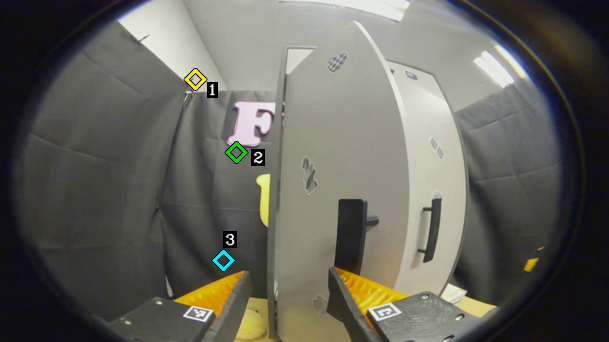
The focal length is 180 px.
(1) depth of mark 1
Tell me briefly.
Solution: Looks like 142.3 centimeters.
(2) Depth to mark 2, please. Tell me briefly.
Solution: It's roughly 87.8 centimeters from the lens.
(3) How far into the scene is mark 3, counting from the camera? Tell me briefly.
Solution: 70.6 centimeters.
